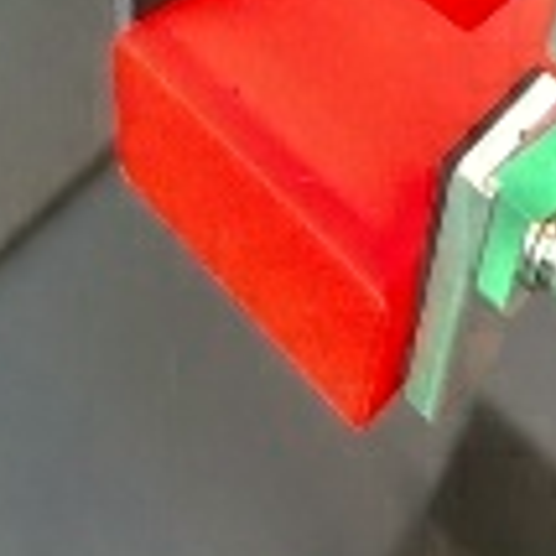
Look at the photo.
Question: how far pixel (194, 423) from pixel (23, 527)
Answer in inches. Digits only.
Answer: 3.0

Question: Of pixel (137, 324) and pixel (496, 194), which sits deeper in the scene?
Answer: pixel (137, 324)

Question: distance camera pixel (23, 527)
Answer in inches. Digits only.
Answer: 12.5

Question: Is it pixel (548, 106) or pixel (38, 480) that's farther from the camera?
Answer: pixel (38, 480)

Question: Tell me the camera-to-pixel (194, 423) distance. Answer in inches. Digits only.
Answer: 13.4

